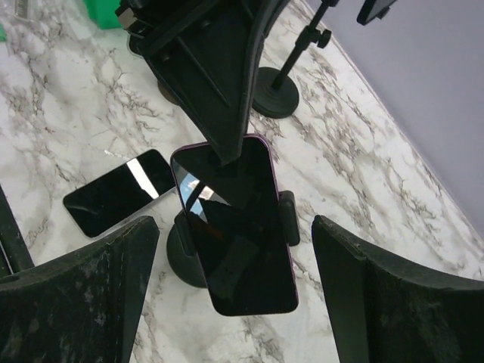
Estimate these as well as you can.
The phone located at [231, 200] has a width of 2.6 inches.
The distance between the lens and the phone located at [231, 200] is 8.2 inches.
